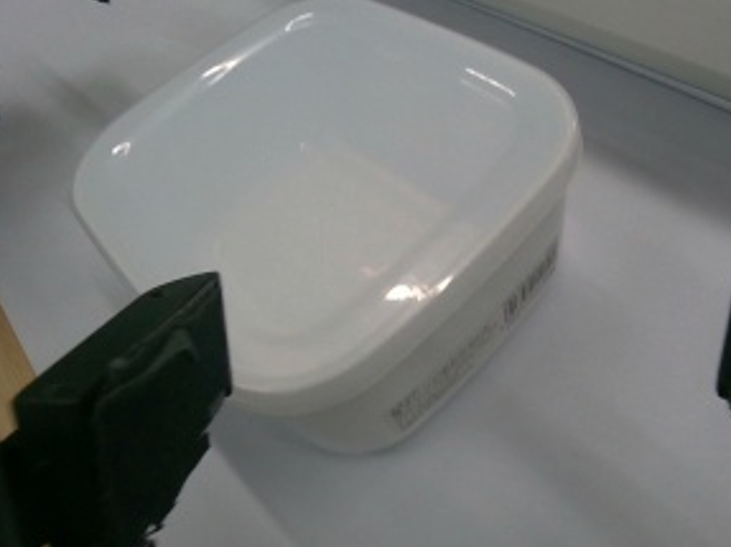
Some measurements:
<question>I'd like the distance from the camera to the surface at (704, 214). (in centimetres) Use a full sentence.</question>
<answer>The distance from the camera to the surface at (704, 214) is 17.7 centimetres.</answer>
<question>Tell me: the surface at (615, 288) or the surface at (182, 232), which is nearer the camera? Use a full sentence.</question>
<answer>Looking at the surface at (615, 288) and the surface at (182, 232), the camera sits closer to the surface at (182, 232).</answer>
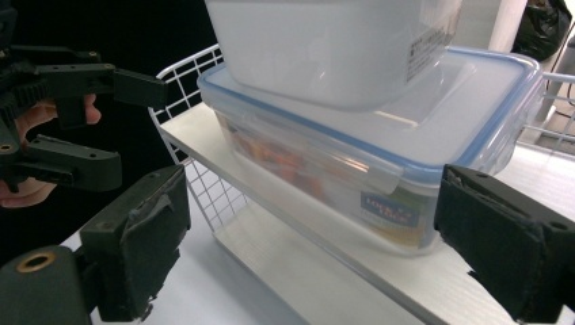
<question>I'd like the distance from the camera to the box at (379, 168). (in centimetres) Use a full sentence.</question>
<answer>The distance from the camera to the box at (379, 168) is 12.5 centimetres.</answer>
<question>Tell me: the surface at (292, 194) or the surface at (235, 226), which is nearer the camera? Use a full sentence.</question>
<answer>Looking at the surface at (292, 194) and the surface at (235, 226), the camera sits closer to the surface at (292, 194).</answer>
